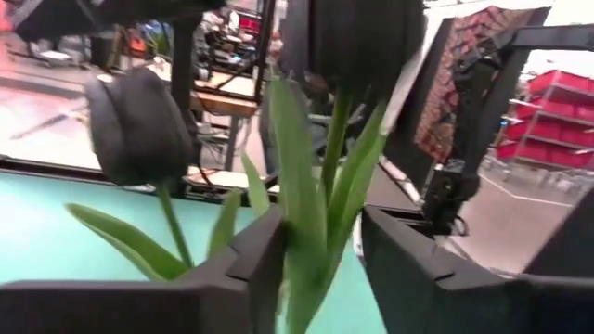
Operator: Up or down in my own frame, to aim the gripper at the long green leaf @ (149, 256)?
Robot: down
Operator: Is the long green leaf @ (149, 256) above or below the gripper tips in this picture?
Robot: below
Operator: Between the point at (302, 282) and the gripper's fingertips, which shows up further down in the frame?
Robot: the point at (302, 282)
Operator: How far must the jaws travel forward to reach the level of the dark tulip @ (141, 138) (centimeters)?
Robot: ~0.6 cm
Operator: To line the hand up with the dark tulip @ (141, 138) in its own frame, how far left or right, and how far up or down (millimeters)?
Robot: left 66 mm; up 29 mm
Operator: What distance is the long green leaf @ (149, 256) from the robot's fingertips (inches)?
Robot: ~3.3 in
